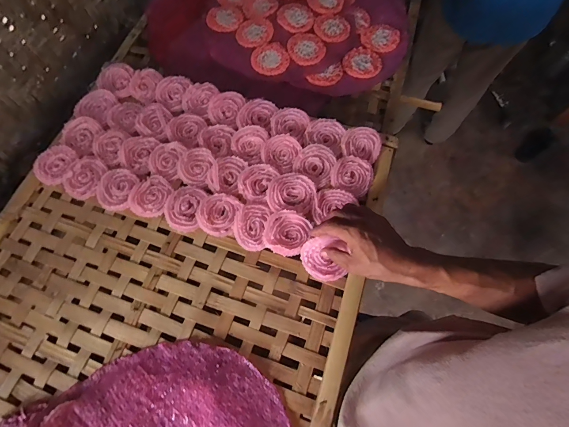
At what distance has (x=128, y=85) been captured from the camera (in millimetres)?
614

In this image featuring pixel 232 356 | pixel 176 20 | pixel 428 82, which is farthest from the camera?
pixel 428 82

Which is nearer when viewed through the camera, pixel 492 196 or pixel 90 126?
pixel 90 126

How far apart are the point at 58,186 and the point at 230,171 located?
0.981 feet

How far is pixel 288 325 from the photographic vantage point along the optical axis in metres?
0.467

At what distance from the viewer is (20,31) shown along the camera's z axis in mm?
612

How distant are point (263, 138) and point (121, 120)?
0.270m

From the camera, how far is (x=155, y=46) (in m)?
0.689

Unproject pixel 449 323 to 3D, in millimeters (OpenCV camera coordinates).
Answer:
(223, 149, 431)

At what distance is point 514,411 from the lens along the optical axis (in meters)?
0.212

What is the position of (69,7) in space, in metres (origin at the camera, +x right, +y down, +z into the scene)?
(-0.461, -0.441, 0.680)

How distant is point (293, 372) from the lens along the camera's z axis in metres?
0.442

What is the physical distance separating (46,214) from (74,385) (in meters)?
0.279

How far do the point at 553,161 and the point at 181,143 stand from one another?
1590 mm

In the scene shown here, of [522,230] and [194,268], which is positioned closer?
[194,268]

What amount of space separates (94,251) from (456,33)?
125.2 centimetres

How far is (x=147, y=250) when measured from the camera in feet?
1.675

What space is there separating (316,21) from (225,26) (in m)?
0.193

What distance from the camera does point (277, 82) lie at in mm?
643

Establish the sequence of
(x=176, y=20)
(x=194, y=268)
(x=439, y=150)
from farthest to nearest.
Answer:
(x=439, y=150) → (x=176, y=20) → (x=194, y=268)

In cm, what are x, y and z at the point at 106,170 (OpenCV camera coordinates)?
(-31.0, -7.5, 55.4)

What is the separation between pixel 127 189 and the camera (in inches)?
21.24
